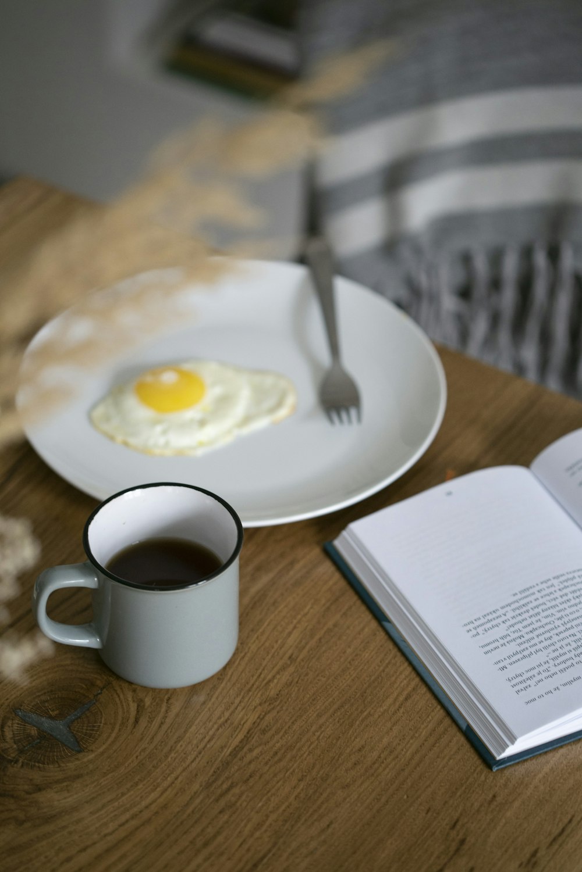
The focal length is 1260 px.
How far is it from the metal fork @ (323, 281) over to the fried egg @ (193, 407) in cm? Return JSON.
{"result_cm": 16.1}
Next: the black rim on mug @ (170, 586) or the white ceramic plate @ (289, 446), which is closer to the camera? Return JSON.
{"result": "black rim on mug"}
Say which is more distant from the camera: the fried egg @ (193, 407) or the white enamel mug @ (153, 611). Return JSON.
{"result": "fried egg"}
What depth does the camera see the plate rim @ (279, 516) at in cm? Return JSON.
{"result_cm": 73.2}
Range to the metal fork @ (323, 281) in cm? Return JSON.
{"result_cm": 90.7}
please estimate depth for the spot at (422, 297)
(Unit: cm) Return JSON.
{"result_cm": 113.7}
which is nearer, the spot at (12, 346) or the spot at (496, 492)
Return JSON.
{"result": "spot at (496, 492)"}
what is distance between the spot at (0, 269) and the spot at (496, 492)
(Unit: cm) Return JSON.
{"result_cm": 42.2}
